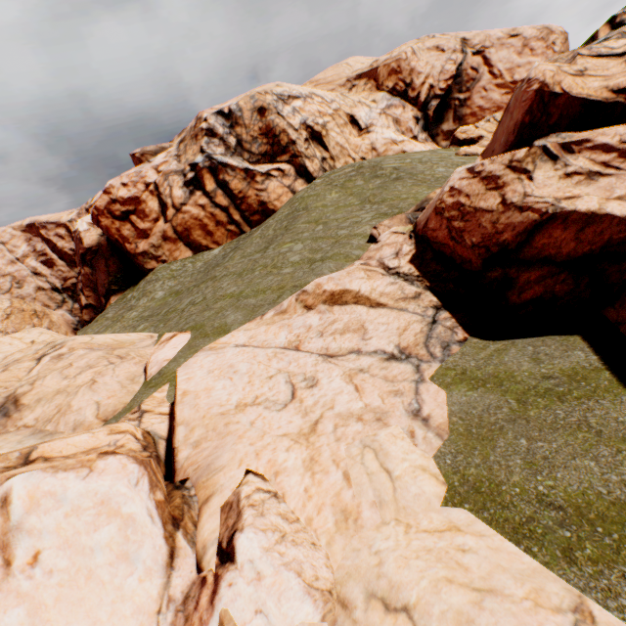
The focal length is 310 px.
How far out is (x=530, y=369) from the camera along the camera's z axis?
7.41m

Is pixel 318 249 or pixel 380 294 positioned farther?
pixel 318 249

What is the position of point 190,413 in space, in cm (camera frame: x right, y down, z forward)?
(-306, 250, 780)

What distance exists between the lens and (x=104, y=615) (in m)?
4.38

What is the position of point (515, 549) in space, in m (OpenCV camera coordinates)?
(2.96, 3.44, 4.56)

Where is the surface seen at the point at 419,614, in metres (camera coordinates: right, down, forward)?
(1.33, 3.78, 3.92)

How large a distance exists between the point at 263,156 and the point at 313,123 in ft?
23.1

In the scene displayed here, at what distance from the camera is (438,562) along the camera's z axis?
441cm

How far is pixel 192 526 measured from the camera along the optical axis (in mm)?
5414

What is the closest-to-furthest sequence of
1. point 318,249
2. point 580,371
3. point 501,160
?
point 580,371 < point 501,160 < point 318,249

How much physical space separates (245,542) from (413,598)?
2.42m

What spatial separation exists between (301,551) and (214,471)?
7.72 feet

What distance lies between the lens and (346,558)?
492cm

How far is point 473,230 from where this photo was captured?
9.49m

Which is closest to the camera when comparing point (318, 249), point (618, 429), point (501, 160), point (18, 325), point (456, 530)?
point (456, 530)

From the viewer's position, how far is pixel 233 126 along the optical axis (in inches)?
1375

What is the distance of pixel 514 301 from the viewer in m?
9.11

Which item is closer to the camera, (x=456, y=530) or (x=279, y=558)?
(x=279, y=558)

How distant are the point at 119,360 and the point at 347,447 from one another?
12.8 meters

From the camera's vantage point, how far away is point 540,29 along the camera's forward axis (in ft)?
146

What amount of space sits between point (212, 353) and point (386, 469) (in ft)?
21.2

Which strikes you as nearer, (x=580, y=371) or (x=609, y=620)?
(x=609, y=620)

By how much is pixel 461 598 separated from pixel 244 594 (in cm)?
280
